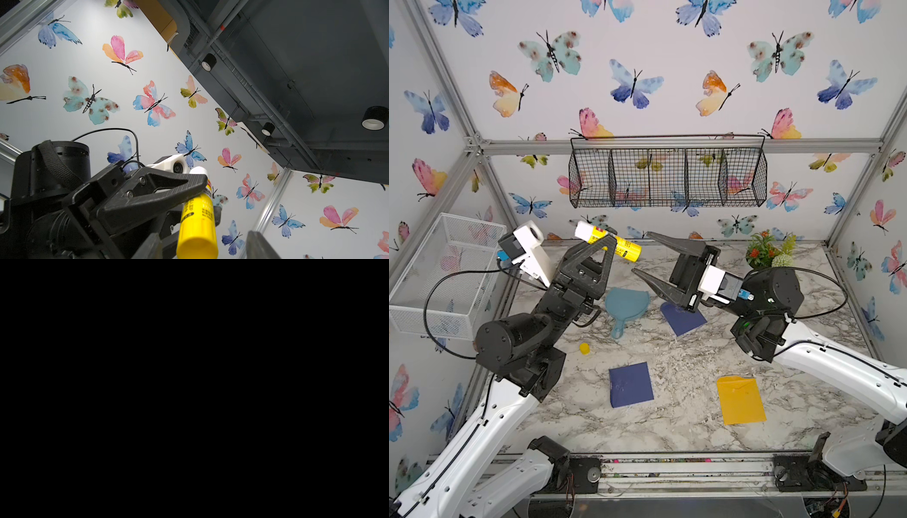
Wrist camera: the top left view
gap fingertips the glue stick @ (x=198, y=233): 0.8 cm
